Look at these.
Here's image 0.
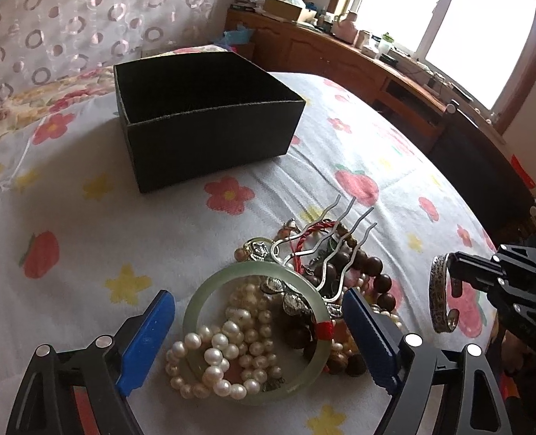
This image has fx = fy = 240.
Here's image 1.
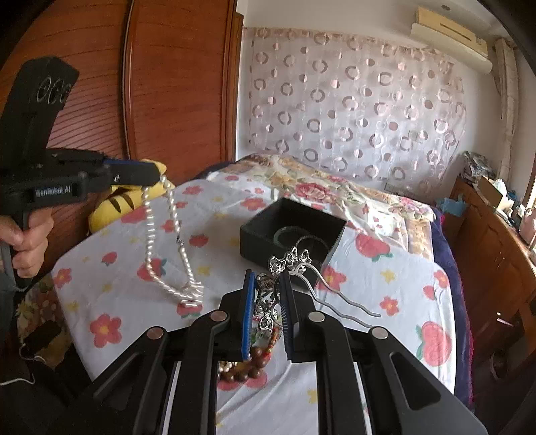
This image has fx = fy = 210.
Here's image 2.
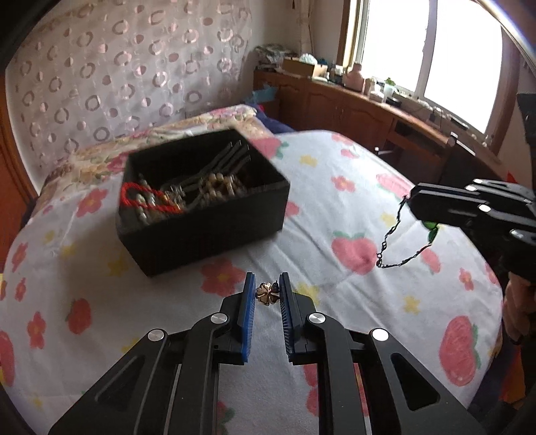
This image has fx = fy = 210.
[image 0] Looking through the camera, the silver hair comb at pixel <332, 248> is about 0.158 meters away.
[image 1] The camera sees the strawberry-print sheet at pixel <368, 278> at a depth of 0.298 meters.
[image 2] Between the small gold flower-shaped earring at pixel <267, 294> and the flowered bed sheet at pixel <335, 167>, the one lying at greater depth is the flowered bed sheet.
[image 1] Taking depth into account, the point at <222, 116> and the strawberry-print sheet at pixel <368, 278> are 1.300 meters apart.
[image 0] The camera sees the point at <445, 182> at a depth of 0.293 meters.
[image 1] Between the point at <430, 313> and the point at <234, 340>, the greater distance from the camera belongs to the point at <430, 313>.
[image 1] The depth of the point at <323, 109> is 1.728 meters.
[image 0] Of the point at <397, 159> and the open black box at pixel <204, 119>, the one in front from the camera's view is the open black box at pixel <204, 119>.
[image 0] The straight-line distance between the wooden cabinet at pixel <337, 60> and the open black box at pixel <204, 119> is 1.424 meters.
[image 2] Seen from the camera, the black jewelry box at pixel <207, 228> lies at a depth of 0.140 meters.
